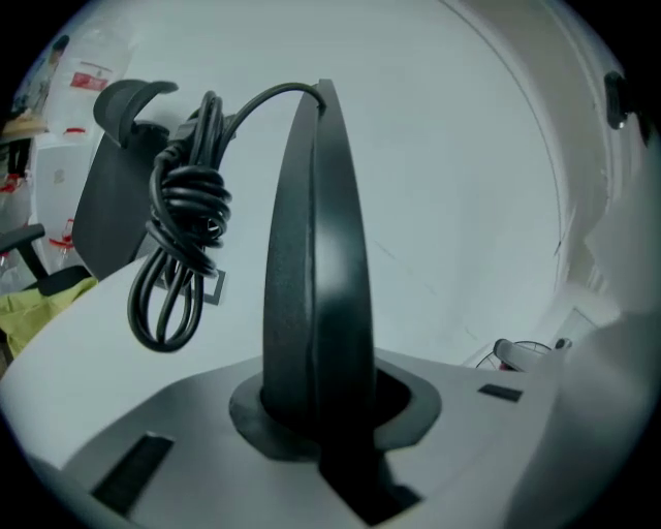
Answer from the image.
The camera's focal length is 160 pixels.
Prompt: Judge whether pixel 383,308 lies more than 40 inches away from the camera.
A. No
B. Yes
Response: A.

Prompt: If you measured from the camera, would pixel 242,175 or pixel 389,229 be closer?
A. pixel 242,175
B. pixel 389,229
Response: A.

Prompt: Give me the direct distance from pixel 387,151 to pixel 242,175.
A. 13.8 inches
B. 6.4 inches
Response: A.

Prompt: What is the distance between the camera and pixel 414,236?
A. 25.7 inches
B. 16.1 inches
C. 10.1 inches
Response: B.

